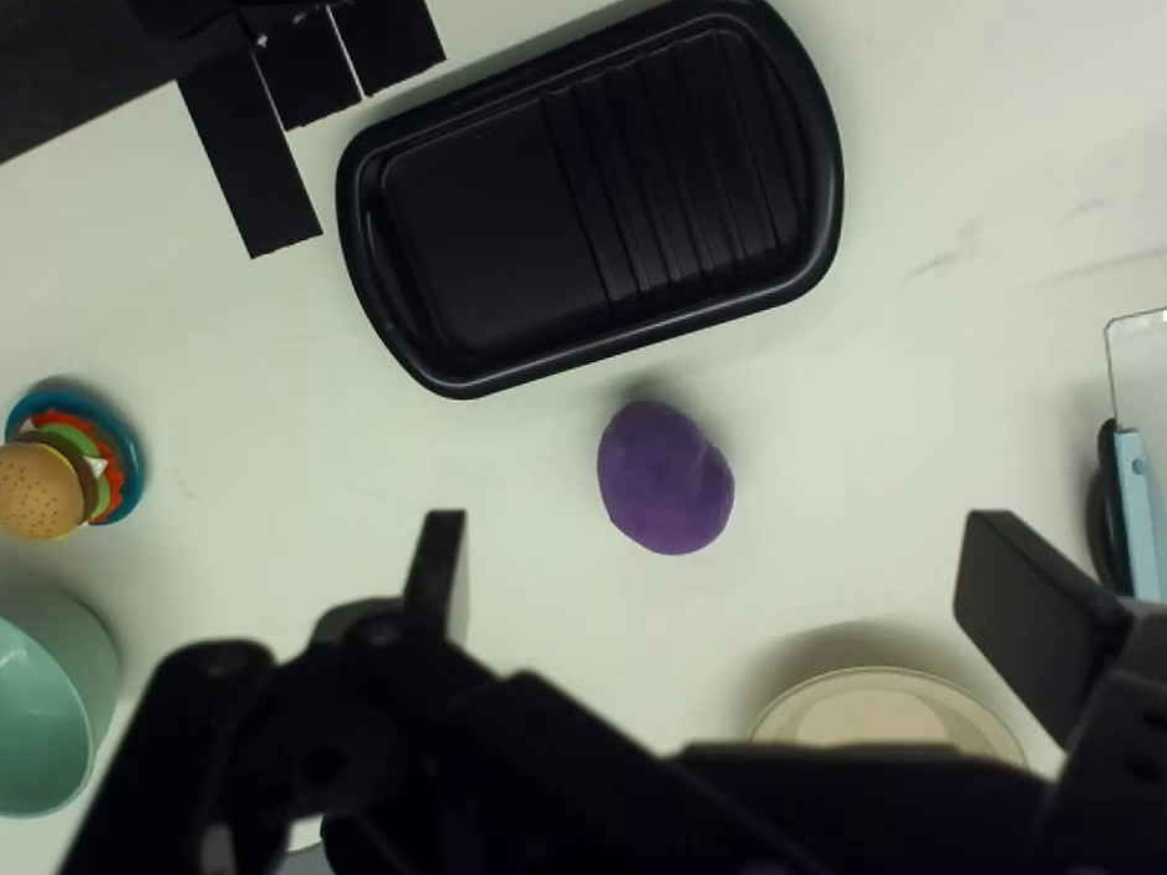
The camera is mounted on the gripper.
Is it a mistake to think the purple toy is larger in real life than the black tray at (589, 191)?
yes
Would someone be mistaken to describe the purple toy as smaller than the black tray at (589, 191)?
no
